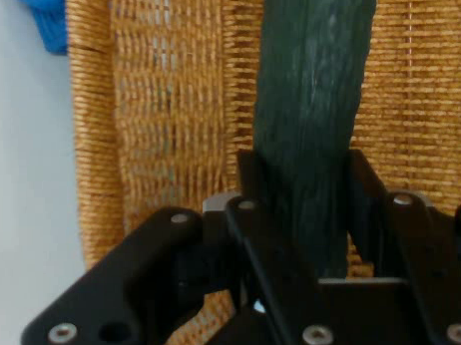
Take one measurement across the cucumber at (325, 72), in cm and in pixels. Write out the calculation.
True size ~ 3.1 cm
Edges: (259, 65), (362, 77)
Size in pixels = sqrt((362 - 259)**2 + (77 - 65)**2) = 104 px
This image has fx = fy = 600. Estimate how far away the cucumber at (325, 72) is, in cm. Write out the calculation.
Depth = focal length * true size / size in pixels = 600 * 3.1 / 104 = 17.9 cm
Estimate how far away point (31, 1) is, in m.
0.466
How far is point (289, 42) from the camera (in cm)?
17.8
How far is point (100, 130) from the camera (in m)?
0.271
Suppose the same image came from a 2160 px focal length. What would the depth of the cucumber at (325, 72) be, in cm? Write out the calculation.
Depth = focal length * true size / size in pixels = 2160 * 3.1 / 104 = 64.4 cm
